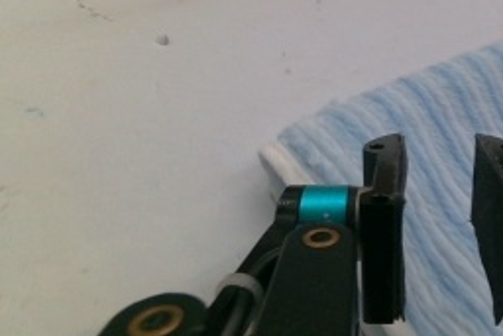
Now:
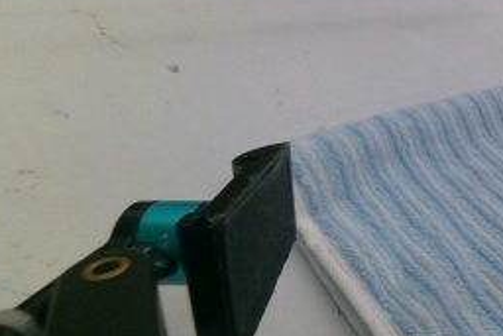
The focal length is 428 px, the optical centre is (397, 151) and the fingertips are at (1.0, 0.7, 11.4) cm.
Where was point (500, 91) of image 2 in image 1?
out of view
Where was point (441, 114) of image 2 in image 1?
[481, 67]
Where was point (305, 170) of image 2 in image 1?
[313, 150]
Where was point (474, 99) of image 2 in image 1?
out of view
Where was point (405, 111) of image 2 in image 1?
[437, 67]
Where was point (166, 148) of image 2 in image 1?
[156, 142]
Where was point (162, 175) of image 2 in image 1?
[152, 178]
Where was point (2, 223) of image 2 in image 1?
out of view
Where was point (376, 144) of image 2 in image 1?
[403, 109]
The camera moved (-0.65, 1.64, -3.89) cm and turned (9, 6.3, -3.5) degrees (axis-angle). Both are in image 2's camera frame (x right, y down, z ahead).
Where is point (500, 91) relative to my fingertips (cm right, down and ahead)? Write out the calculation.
Match in image 1: out of view, so can't triangulate
Depth by eye ~ 28.8 cm
Right of the camera = (x - centre x) * depth / focal length = (500 - 397) * 28.8 / 428 = 6.9 cm
Down from the camera = (y - centre y) * depth / focal length = (91 - 151) * 28.8 / 428 = -4.0 cm
From the fingertips = (right, down, depth) - fingertips = (6.9, -4.0, 28.8) - (1.0, 0.7, 11.4) = (5.9, -4.7, 17.4) cm
Between the fingers? no
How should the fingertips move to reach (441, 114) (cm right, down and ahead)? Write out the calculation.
Match in image 1: (481, 67)
Lens distortion: small
With the camera's turn undone = (481, 67) rotated by (-9, -6.3, 3.5) degrees = (435, 140)
Disparity in y = 140 - 114 = 26 px
Pixels from centre = 140 - 151 = -11 px
Depth = (focal length * move down - pixels from centre * move ahead) / disparity = (428 * 1.64 - (-11) * (-3.89)) / 26 = (701.92 - 42.79) / 26 = 659.13 / 26 = 25.4 cm
Right of the camera = (x - centre x) * depth / focal length = (441 - 397) * 25.4 / 428 = 2.6 cm
Down from the camera = (y - centre y) * depth / focal length = (114 - 151) * 25.4 / 428 = -2.2 cm
From the fingertips = (right, down, depth) - fingertips = (2.6, -2.2, 25.4) - (1.0, 0.7, 11.4) = (1.6, -2.9, 14.0) cm
Between the fingers? no
